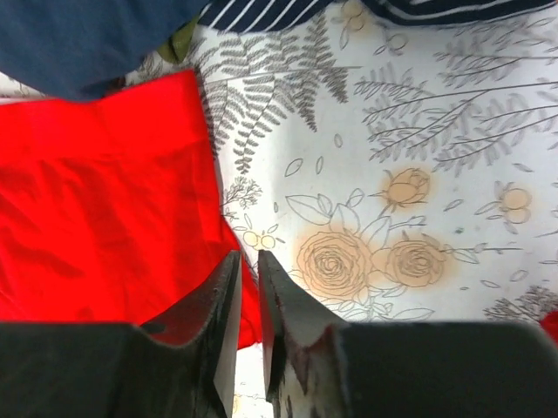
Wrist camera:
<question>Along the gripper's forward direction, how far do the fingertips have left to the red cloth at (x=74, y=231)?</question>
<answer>About 7.2 cm.</answer>
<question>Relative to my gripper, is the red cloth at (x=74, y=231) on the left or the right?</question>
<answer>Left, judging by the image.</answer>
